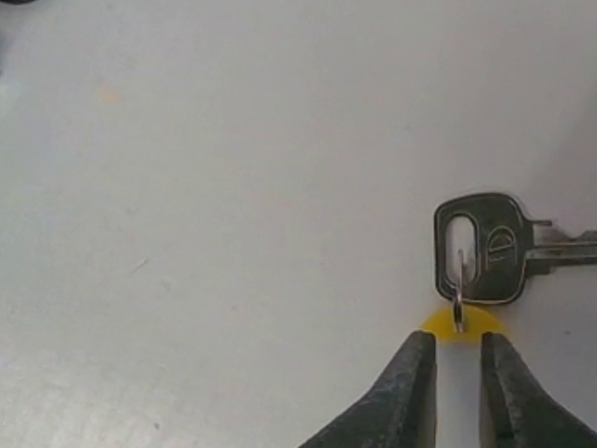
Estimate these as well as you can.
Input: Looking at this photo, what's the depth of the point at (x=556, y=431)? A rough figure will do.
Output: 9 centimetres
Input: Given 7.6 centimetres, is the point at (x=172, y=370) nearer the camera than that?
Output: no
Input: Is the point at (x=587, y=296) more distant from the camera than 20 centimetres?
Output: no
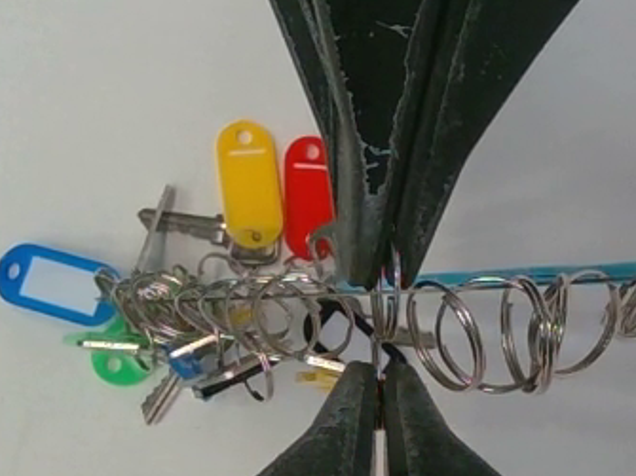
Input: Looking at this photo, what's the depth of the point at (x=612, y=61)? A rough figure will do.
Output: 37 centimetres
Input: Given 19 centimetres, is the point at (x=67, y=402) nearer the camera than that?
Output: no
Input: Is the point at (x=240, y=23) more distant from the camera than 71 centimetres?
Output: no
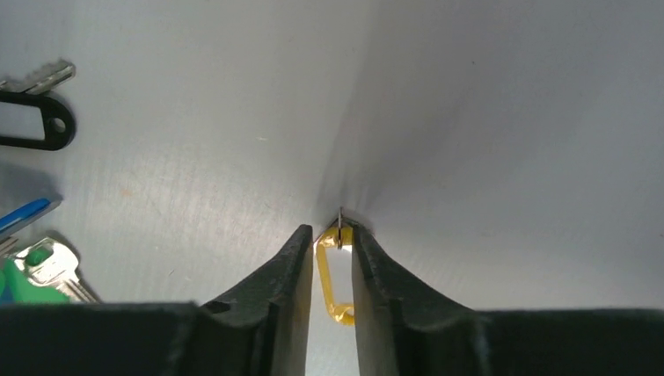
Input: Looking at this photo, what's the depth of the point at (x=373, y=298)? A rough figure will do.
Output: 9 centimetres
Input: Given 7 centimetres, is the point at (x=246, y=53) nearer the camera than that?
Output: no
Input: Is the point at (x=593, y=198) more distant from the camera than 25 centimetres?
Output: no
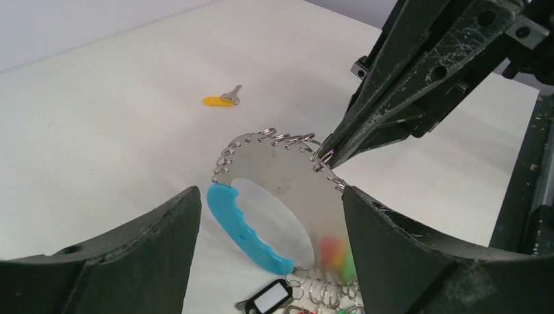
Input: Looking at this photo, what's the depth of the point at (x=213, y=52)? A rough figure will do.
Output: 56 centimetres
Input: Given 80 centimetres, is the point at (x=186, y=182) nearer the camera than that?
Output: yes
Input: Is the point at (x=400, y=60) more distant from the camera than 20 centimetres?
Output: no
